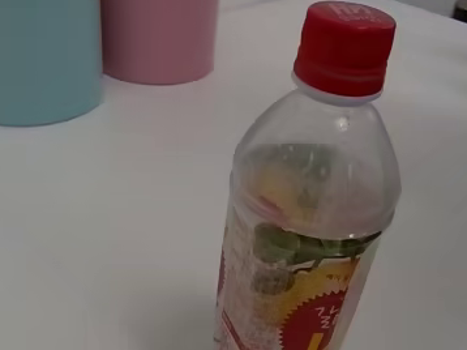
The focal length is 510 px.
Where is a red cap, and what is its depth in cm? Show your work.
Position in the image: (341, 48)
Endpoints: (301, 38), (386, 58)
Span in pixels = √((386 - 301)² + (58 - 38)²) = 87 px
Actual span ≈ 2.8 cm
Depth = focal length × actual span / span in pixels = 510 × 2.8 / 87 = 16.4 cm
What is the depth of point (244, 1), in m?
0.830
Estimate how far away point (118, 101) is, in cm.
54.2
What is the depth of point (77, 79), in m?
0.483
